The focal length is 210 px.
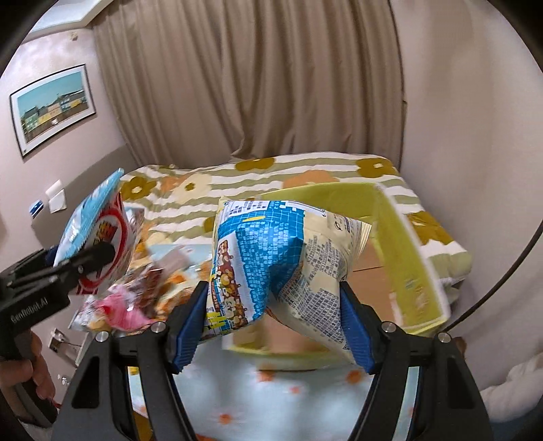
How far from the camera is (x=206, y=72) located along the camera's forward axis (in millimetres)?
1025

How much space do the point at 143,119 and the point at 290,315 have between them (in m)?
1.747

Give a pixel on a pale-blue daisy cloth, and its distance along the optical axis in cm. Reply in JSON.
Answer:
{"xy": [288, 400], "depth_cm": 21.0}

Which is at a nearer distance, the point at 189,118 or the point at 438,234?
the point at 438,234

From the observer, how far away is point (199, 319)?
0.086m

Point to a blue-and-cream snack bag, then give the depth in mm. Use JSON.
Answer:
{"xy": [278, 271], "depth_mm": 94}

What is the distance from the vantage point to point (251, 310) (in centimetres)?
8.8

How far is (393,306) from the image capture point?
27.7 cm

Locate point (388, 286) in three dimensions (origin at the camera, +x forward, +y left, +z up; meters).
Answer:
(0.306, -0.198, -0.094)

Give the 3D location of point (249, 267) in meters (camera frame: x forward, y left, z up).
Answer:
(0.091, 0.010, -0.016)

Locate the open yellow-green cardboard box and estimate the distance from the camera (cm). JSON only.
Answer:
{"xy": [407, 261], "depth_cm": 25.0}

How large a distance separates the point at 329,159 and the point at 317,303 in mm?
1143

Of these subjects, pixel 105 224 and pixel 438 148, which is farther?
pixel 438 148

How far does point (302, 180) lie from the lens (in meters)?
0.982

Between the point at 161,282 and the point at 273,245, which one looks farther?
the point at 161,282

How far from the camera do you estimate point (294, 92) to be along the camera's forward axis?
1107mm

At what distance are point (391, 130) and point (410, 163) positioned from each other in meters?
0.257

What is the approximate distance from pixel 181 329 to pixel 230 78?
1.340 m

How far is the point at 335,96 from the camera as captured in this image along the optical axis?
1069mm

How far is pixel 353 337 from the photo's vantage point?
0.267ft
